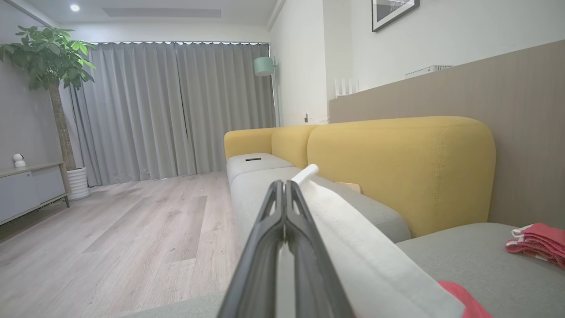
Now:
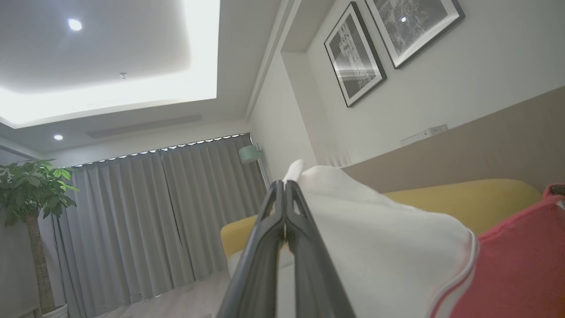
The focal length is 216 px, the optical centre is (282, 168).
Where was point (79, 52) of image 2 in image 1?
out of view
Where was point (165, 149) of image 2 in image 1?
[180, 43]
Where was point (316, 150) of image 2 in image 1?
[329, 73]
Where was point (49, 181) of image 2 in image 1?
[68, 52]
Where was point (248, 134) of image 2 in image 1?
[267, 45]
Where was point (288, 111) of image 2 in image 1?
[312, 24]
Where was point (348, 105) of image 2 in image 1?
[373, 29]
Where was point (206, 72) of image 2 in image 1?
out of view
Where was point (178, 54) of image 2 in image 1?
out of view
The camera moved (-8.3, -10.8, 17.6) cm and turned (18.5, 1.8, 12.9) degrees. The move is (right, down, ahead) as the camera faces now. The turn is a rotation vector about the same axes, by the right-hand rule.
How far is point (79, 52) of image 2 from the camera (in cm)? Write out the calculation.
Same point in image 1: out of view, so can't triangulate
Estimated depth ≈ 176.3 cm
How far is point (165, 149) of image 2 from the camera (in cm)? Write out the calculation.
Same point in image 1: (180, 43)
Lens distortion: small
Corrected for the turn = (180, 43) rotated by (-18.5, -1.8, -12.9) degrees = (167, 145)
Parallax in y = 145 − 149 = -4 px, too small to triangulate
Estimated depth ≈ 342.6 cm
